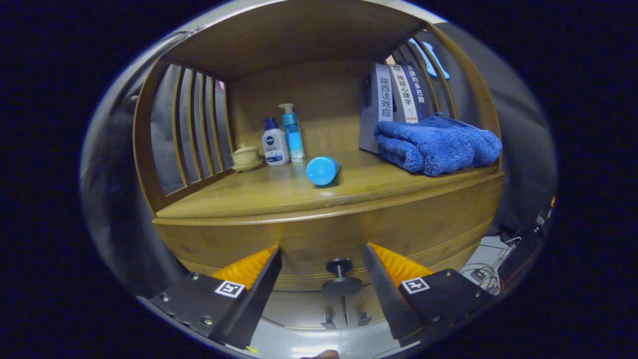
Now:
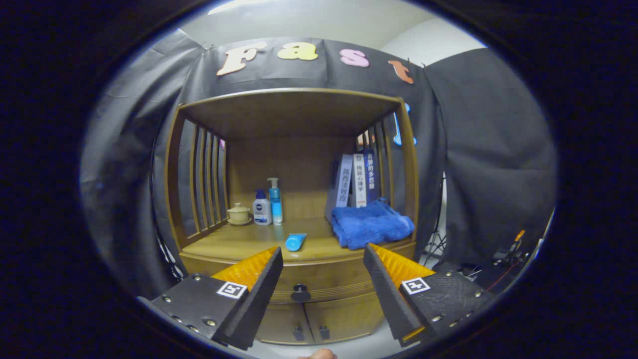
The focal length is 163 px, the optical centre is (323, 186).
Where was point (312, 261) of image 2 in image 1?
[363, 204]
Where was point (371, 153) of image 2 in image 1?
[411, 65]
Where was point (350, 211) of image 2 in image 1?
[404, 123]
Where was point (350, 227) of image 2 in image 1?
[423, 133]
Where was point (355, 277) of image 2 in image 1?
[437, 234]
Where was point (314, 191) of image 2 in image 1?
[342, 117]
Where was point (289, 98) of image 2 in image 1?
[291, 8]
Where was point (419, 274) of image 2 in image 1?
on the gripper
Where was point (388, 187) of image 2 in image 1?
[445, 99]
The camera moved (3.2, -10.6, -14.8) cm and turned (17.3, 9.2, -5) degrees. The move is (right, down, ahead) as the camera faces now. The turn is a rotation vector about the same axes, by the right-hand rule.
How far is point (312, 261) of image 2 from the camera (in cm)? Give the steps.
Same point in image 1: (363, 204)
Lens distortion: too large to triangulate
Estimated depth ≈ 27.8 cm
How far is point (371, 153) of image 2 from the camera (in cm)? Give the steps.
Same point in image 1: (411, 65)
Lens distortion: too large to triangulate
Estimated depth ≈ 50.6 cm
